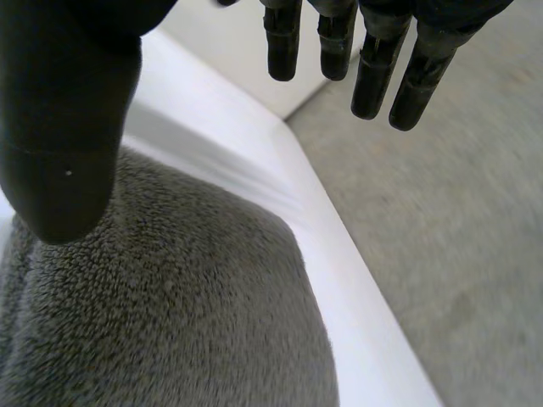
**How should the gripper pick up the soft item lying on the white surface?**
Pinch a fold and lift gently.

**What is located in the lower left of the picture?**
It is a grey towel.

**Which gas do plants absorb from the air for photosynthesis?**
Carbon dioxide.

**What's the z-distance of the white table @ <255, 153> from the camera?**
In this image, the depth of the white table @ <255, 153> is roughly 0.588 m.

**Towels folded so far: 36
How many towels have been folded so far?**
A total of 36 towels have been folded so far.

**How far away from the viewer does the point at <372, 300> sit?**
As far as I can tell, the point at <372, 300> is 0.556 m from the camera.

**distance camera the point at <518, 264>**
Relative to the camera, the point at <518, 264> sits at a depth of 0.500 m.

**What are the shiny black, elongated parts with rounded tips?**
They are the fingers of the robot's hand.

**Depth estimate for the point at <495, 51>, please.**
The picture puts the point at <495, 51> at a depth of 0.608 m.

